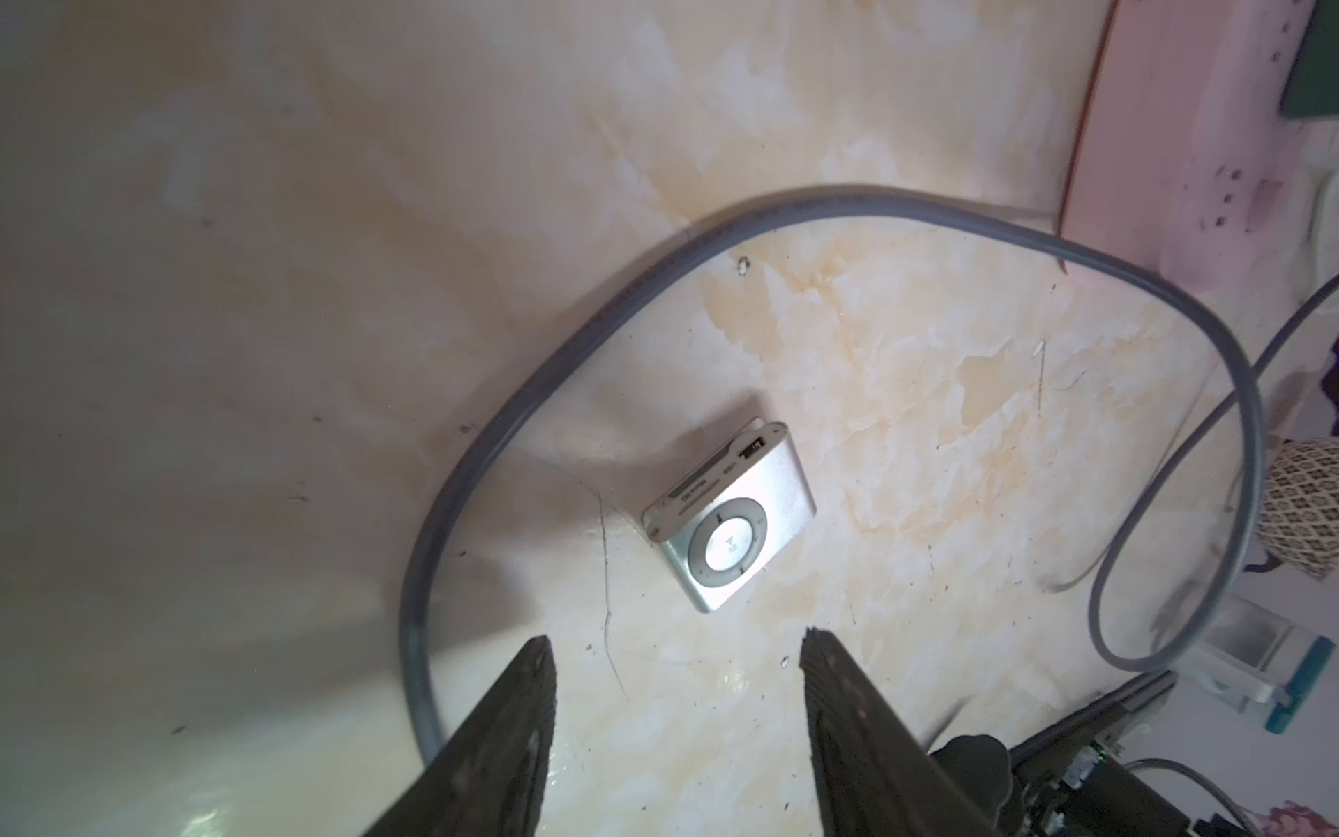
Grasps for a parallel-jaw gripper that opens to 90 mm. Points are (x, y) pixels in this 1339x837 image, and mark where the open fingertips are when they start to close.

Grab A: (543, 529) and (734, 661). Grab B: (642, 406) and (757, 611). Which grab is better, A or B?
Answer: B

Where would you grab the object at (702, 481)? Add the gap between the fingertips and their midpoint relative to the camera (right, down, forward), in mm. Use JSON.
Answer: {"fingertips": [[718, 628], [742, 357]], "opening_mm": 73, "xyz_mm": [14, 25, 119]}

